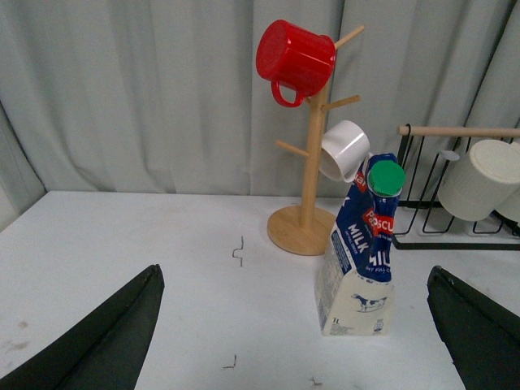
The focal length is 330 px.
(1) Grasp planning: width of the round green cap?
[1] 3 cm [2] 14 cm [3] 1 cm [4] 6 cm
Solution: [1] 3 cm
